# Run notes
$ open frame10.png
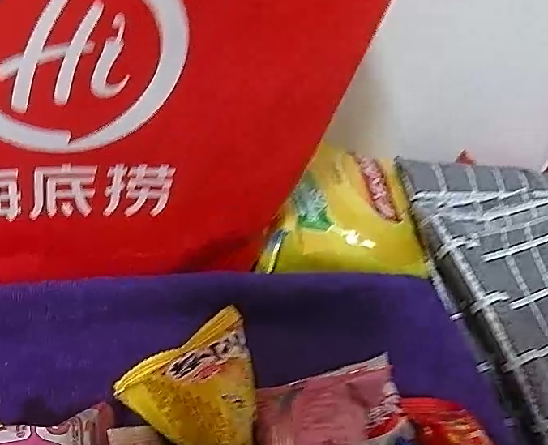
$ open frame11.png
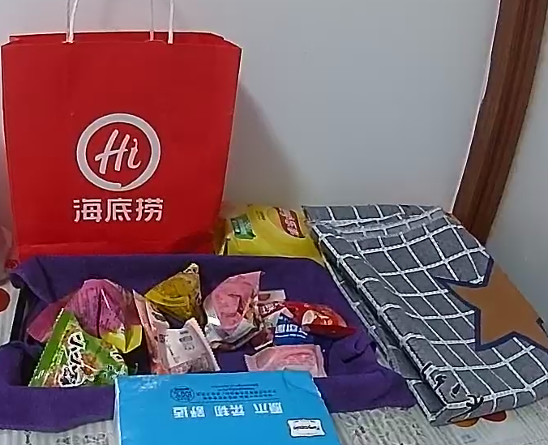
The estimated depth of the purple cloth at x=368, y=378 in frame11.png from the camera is 421 mm.
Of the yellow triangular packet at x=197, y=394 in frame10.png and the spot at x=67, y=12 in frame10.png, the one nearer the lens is the spot at x=67, y=12 in frame10.png.
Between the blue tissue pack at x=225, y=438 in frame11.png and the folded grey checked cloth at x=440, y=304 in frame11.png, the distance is 378 mm.
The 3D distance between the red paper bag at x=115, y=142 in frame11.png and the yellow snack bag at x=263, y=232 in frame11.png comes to 221 mm.
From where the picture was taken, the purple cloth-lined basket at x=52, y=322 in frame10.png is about 226 mm away.
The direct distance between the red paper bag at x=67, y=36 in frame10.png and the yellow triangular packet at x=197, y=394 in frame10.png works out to 148 mm.
